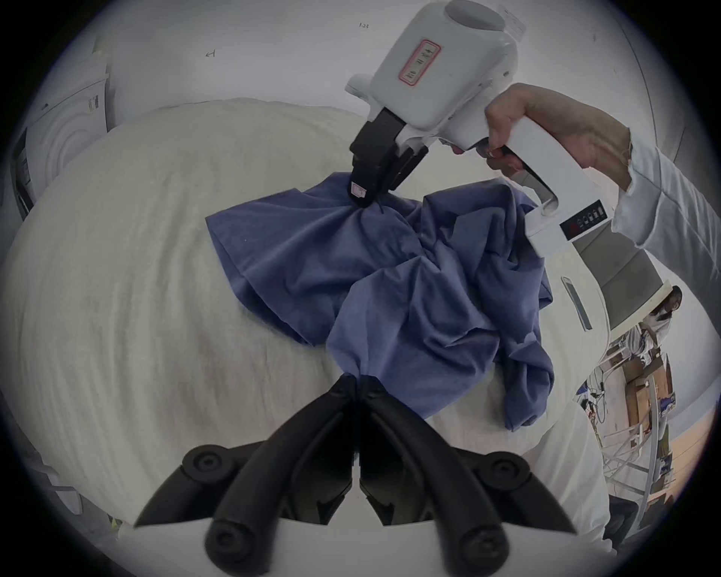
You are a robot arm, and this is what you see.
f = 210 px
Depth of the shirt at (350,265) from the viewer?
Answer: Approximately 184mm.
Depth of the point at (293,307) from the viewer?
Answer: Approximately 151mm.
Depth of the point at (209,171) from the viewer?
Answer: Approximately 213mm.
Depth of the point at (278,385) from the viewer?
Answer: Approximately 120mm.
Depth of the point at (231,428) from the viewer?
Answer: Approximately 94mm.
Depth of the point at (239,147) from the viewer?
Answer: Approximately 269mm.
